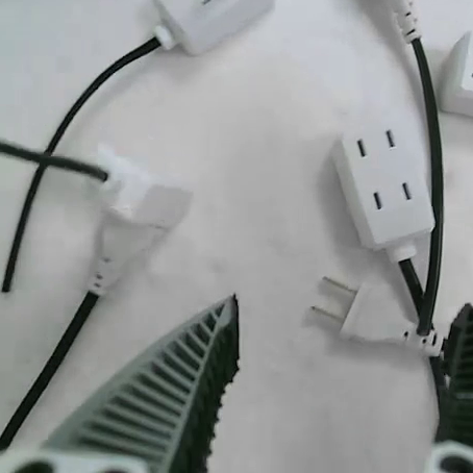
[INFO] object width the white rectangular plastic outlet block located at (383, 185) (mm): 28
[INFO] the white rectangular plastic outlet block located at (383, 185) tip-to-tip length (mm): 46
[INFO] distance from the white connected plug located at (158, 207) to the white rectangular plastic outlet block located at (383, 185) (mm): 82
